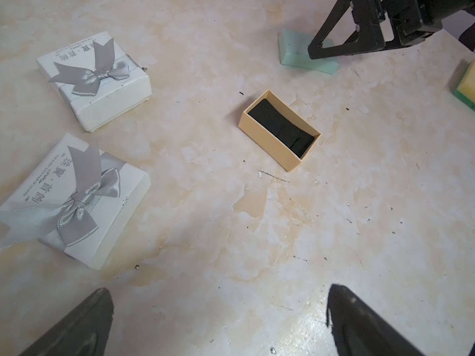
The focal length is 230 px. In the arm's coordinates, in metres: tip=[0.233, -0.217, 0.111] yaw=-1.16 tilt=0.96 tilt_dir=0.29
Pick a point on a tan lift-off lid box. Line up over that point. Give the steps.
Tan lift-off lid box: at (278, 130)
Going straight down, the gripper lands at: (197, 299)
Offset right in the picture: about 0.083 m
Offset up in the picture: about 0.158 m
Picture right, in the arm's axes = (cos(yaw), sin(yaw)) = (cos(-1.16), sin(-1.16)) = (0.399, -0.917)
Picture up, in the arm's axes = (-sin(yaw), cos(yaw)) = (0.917, 0.399)
Move = offset right * picture right + offset up * picture up = 0.083 * (0.399, -0.917) + 0.158 * (0.917, 0.399) = (0.178, -0.013) m
Target = tip + move = (0.233, -0.217) + (0.178, -0.013) = (0.411, -0.230) m
Distance to move = sqrt(0.178^2 + (-0.013)^2) = 0.178 m
Lined up to begin with (within 0.02 m)? 0.178 >= 0.02, so no
